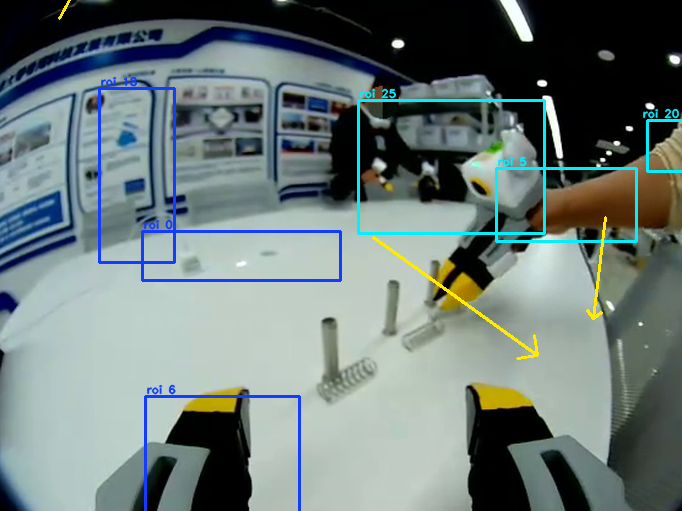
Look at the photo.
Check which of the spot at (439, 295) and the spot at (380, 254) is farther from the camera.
Probably the spot at (380, 254).
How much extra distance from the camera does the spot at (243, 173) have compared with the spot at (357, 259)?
161.3 cm behind.
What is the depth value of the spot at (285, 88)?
It's 210.6 cm away.
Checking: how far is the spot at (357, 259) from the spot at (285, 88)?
Straight line: 236.0 cm.
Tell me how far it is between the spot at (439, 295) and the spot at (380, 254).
About 24.9 cm apart.
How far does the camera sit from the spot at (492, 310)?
Roughly 29.9 cm from the viewpoint.
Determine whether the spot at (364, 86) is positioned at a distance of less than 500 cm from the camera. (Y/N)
Y
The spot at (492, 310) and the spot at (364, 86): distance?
Best guess: 322.6 cm.
